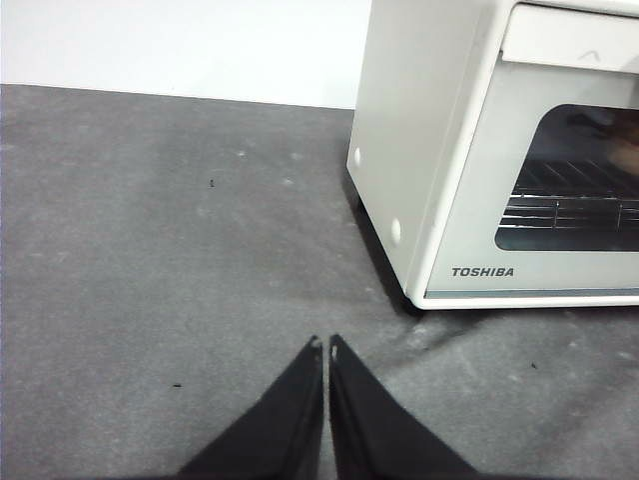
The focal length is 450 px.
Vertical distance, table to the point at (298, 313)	0 mm
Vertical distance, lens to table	208 mm
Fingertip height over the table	117 mm
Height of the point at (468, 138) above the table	137 mm
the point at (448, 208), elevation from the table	97 mm
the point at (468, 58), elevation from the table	172 mm
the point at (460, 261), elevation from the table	61 mm
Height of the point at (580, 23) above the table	193 mm
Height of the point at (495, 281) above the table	46 mm
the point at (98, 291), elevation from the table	0 mm
